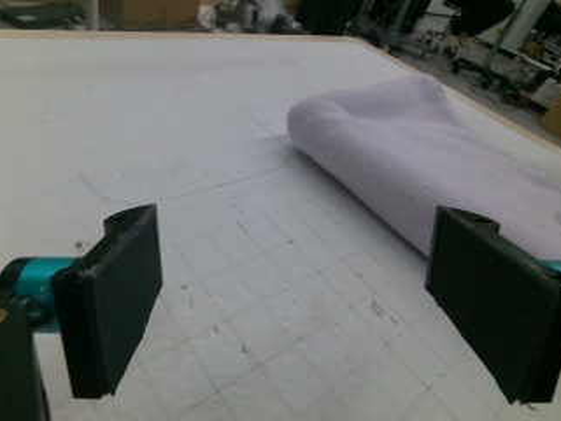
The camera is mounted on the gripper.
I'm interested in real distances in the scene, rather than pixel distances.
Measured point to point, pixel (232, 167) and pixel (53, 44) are 21 centimeters apart.
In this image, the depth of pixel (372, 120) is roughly 29 centimeters.
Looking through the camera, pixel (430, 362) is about 18 centimeters away.
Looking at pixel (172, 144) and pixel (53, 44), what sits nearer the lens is pixel (172, 144).
